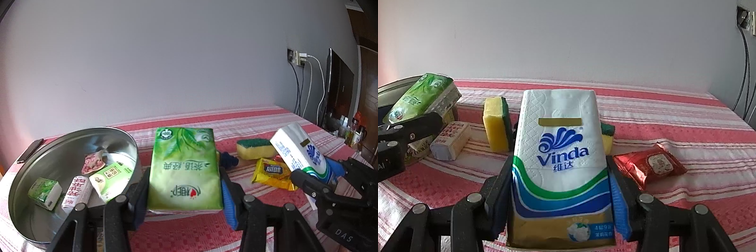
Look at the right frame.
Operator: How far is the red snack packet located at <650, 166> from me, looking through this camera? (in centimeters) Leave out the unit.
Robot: 16.5
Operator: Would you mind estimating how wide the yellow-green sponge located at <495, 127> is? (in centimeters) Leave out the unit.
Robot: 3.1
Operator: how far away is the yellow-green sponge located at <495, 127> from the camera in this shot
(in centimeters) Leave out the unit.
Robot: 20.9
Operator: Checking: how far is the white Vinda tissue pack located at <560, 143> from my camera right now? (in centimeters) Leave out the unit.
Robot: 10.9
